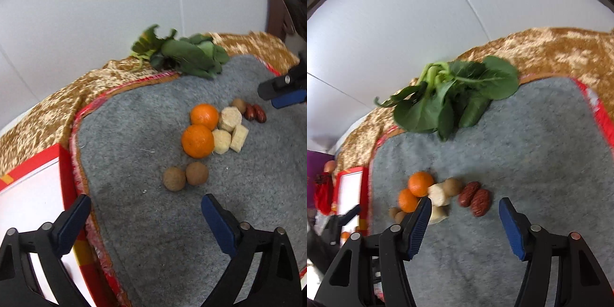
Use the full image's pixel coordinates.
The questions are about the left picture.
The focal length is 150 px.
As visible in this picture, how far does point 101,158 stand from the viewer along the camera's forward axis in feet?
0.523

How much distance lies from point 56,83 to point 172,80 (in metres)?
0.259

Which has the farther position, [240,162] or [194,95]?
[194,95]

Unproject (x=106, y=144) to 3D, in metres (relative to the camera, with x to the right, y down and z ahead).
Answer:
(-0.056, -0.011, 0.165)

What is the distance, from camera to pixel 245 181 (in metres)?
0.126

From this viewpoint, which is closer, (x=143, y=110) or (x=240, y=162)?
(x=240, y=162)

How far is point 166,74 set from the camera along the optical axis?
0.218 meters

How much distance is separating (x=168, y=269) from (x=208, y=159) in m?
0.120

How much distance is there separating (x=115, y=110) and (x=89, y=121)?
0.128 feet

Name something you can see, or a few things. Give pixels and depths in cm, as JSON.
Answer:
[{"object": "red-rimmed white tray", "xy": [33, 200], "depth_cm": 14.3}, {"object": "grey mat", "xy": [153, 224], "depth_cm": 12.6}]

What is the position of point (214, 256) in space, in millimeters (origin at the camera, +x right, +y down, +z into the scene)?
(58, 95, 101)

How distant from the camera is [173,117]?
17.9 centimetres

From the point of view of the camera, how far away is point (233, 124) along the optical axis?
0.151m

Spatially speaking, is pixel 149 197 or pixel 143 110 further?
pixel 143 110

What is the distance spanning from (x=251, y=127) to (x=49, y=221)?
28.4 centimetres

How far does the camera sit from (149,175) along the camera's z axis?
153 mm

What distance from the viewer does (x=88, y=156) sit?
0.520 ft

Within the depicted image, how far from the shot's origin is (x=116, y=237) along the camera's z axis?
12.0cm
